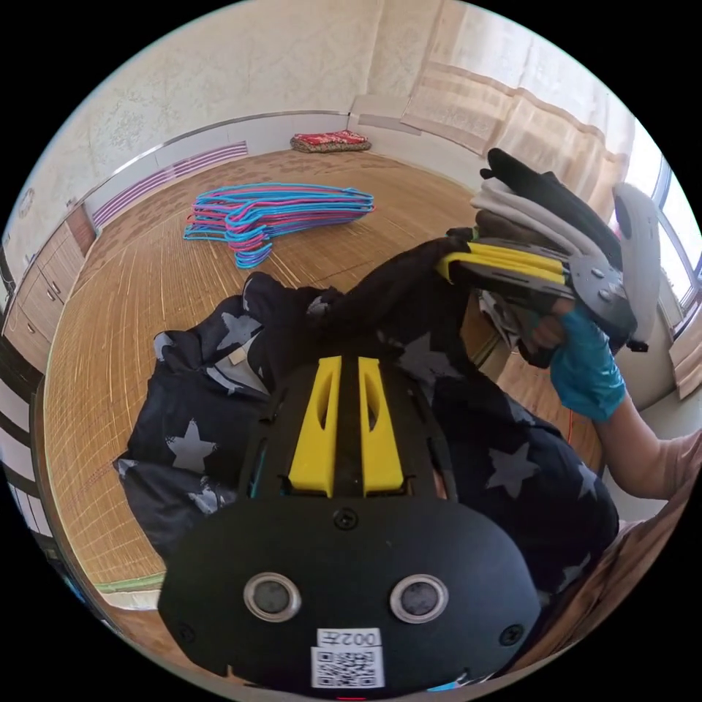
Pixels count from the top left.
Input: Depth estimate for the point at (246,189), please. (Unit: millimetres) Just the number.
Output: 411
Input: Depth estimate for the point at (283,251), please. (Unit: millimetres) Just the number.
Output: 420
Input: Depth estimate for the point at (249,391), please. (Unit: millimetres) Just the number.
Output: 240
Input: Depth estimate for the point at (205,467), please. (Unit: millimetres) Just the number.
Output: 196
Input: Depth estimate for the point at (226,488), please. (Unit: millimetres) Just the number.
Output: 168
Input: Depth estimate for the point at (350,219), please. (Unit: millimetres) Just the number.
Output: 487
